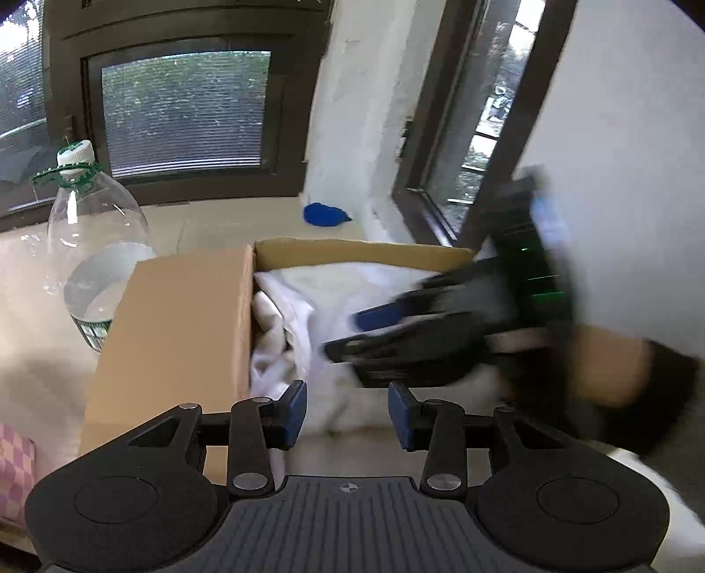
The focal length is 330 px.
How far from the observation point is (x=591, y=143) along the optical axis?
0.786 ft

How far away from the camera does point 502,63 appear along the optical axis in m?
0.444

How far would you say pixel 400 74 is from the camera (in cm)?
60.7

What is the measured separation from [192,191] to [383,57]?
25.90 inches

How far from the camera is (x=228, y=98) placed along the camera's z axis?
28.99 inches

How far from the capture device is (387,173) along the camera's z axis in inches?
31.17

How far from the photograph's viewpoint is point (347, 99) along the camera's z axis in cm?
71.6

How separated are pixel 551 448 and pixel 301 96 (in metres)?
0.938

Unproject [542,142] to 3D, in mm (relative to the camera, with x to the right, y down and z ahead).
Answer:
(224, -187, 307)

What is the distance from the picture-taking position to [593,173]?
246mm

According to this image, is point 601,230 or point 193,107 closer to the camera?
point 601,230

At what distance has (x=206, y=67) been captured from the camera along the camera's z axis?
2.120 feet

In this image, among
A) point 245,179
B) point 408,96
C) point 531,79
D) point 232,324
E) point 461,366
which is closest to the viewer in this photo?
point 461,366

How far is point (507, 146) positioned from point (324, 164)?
1.903 feet

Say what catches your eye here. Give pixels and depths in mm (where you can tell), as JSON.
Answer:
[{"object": "cardboard box", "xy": [176, 335], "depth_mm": 229}, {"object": "clear plastic bottle", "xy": [95, 247]}, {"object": "white cloth", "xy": [309, 299]}]

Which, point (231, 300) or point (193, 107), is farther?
point (193, 107)

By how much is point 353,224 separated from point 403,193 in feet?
0.651

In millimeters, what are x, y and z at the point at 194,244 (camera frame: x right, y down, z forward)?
(-388, -139, 737)
